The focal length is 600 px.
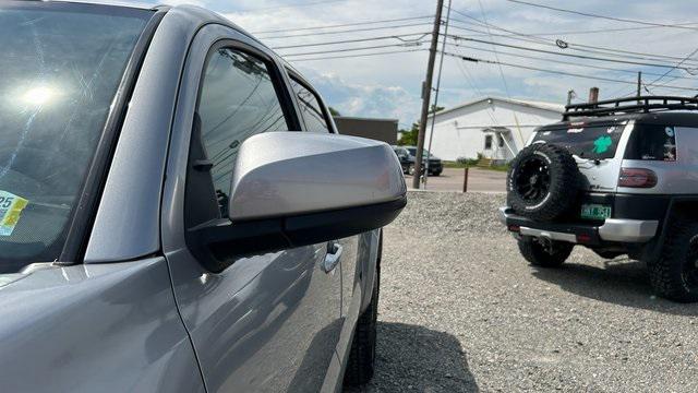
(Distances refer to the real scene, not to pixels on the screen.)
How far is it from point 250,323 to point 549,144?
590cm

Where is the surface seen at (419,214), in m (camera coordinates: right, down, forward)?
(1.24, 0.32, 10.56)

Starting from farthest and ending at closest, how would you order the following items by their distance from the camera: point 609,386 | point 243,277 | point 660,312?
point 660,312 → point 609,386 → point 243,277

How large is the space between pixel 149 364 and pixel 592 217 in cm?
602

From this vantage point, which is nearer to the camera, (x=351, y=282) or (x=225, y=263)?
(x=225, y=263)

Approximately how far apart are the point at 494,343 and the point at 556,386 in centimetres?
85

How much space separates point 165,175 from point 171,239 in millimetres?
129

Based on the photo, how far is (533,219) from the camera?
6617 millimetres

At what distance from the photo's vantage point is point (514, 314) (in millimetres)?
5590

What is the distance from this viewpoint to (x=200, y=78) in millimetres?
1387

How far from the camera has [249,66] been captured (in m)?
1.97

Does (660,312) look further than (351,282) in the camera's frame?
Yes

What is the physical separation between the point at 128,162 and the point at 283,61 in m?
1.47

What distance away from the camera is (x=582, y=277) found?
7.34 meters

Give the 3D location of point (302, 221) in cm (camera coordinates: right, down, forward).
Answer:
(-9, 5, 114)

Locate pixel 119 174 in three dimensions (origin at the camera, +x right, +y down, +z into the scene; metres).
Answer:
(-0.43, -0.04, 1.12)

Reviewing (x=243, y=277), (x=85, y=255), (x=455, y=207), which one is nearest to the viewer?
(x=85, y=255)

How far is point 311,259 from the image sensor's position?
5.90 ft

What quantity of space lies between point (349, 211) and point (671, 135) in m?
5.93

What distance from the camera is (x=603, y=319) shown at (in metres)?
5.52

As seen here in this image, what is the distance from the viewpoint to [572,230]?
6.27 m

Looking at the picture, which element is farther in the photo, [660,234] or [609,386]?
[660,234]

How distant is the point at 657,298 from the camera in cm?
627
